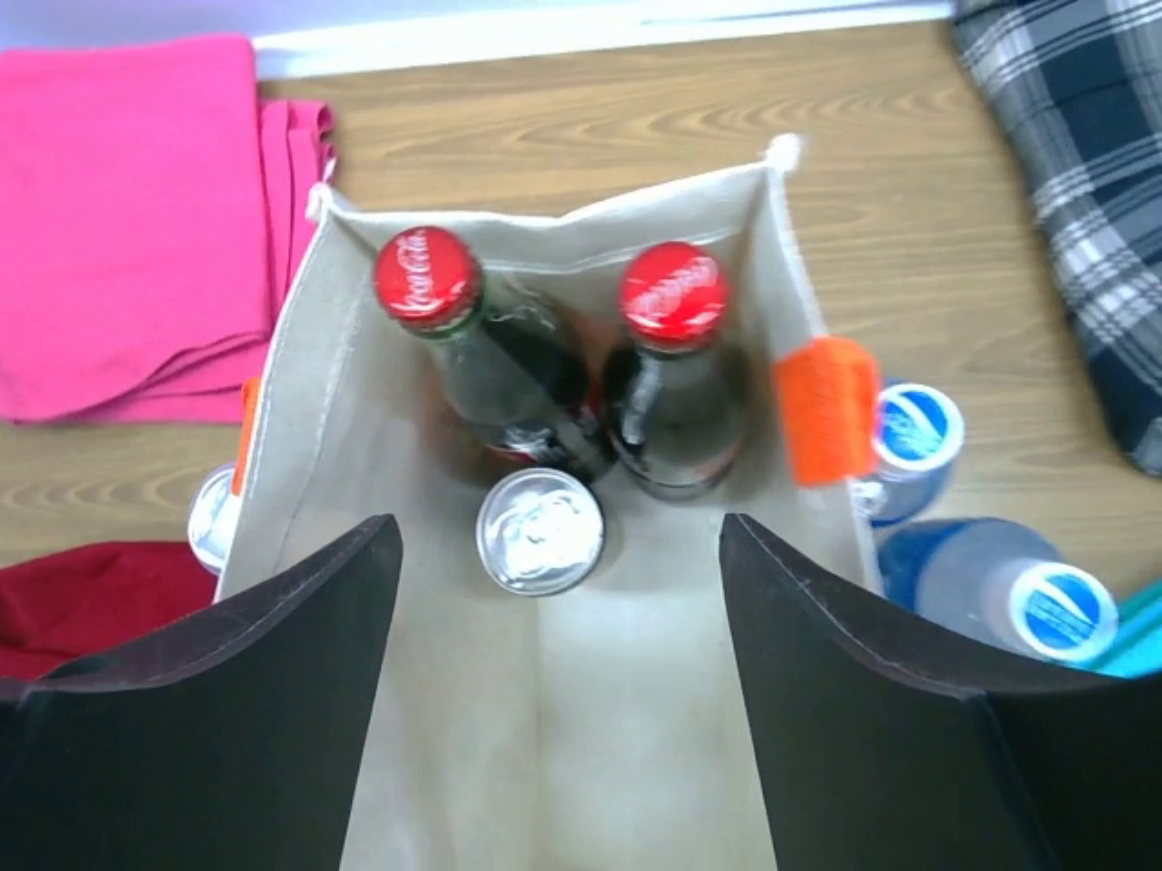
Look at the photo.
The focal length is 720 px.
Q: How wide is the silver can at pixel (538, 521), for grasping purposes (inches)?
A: Roughly 2.2 inches.
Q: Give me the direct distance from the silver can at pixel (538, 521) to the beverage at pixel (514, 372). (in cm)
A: Roughly 8.3 centimetres.
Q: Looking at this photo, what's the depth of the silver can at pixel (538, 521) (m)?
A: Roughly 0.306 metres.
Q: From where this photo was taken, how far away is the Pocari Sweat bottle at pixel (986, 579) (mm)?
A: Roughly 241 millimetres.
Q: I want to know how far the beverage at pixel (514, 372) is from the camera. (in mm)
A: Roughly 248 millimetres.
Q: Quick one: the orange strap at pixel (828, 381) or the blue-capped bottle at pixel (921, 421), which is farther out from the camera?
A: The blue-capped bottle.
